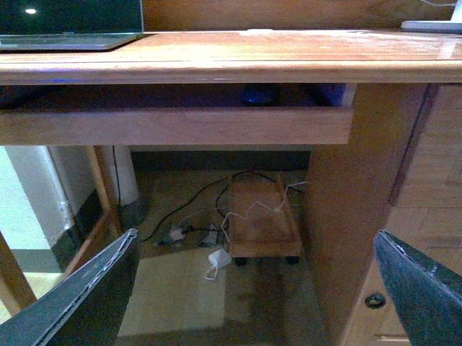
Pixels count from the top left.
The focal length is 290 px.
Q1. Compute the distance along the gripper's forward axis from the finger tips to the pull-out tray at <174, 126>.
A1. 0.281 m

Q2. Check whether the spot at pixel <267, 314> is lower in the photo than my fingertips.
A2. yes

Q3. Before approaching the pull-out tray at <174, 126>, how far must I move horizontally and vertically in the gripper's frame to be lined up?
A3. 0.083 m left; 0.062 m down

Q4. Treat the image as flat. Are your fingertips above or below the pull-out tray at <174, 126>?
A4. below

